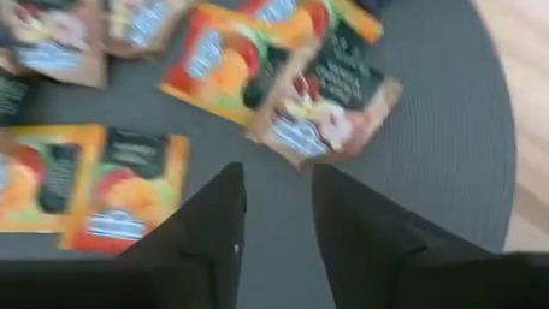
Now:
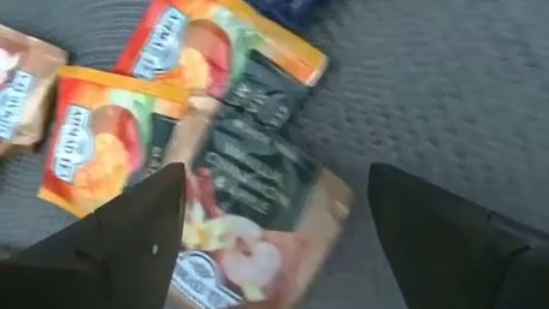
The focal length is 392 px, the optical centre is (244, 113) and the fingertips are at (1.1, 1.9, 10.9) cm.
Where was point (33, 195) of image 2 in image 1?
[153, 90]
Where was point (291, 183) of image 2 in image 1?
[365, 84]
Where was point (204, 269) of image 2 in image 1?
[307, 132]
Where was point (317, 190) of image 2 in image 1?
[380, 88]
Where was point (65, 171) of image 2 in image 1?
[197, 70]
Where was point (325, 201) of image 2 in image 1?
[384, 94]
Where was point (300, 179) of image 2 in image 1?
[371, 82]
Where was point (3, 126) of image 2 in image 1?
[137, 34]
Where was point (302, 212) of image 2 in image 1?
[369, 101]
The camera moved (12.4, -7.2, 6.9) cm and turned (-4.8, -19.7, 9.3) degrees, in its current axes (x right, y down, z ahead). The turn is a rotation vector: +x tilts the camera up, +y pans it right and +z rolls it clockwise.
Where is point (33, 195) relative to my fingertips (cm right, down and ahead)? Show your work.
Same point in image 1: (153, 90)
Lens distortion: small
With the camera's turn undone = (153, 90) rotated by (4.8, 19.7, -9.3) degrees = (284, 61)
Parallax in x = 284 - 33 = 251 px
Pixels from centre = 284 - 244 = 40 px
Depth = (focal length · move right - pixels from centre · move ahead) / parallax = (392 · 12.4 - 40 · 6.9) / 251 = (4860.8 - 276) / 251 = 4584.8 / 251 = 18.3 cm
Right of the camera = (x - centre x) · depth / focal length = (33 - 244) · 18.3 / 392 = -9.9 cm
Down from the camera = (y - centre y) · depth / focal length = (195 - 113) · 18.3 / 392 = 3.8 cm
Offset = (right, down, depth) - fingertips = (-9.9, 3.8, 18.3) - (1.1, 1.9, 10.9) = (-11.0, 1.9, 7.4) cm
If I closed now, would that point be between the fingertips? no
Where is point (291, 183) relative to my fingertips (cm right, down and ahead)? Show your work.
Same point in image 1: (365, 84)
Lens distortion: small
With the camera's turn undone = (365, 84) rotated by (4.8, 19.7, -9.3) degrees = (529, 6)
Parallax in x = 529 - 291 = 238 px
Pixels from centre = 529 - 244 = 285 px
Depth = (focal length · move right - pixels from centre · move ahead) / parallax = (392 · 12.4 - 285 · 6.9) / 238 = (4860.8 - 1966.5) / 238 = 2894.3 / 238 = 12.2 cm
Right of the camera = (x - centre x) · depth / focal length = (291 - 244) · 12.2 / 392 = 1.5 cm
Down from the camera = (y - centre y) · depth / focal length = (183 - 113) · 12.2 / 392 = 2.2 cm
Offset = (right, down, depth) - fingertips = (1.5, 2.2, 12.2) - (1.1, 1.9, 10.9) = (0.4, 0.3, 1.3) cm
If I closed now, would that point be between the fingertips? maybe
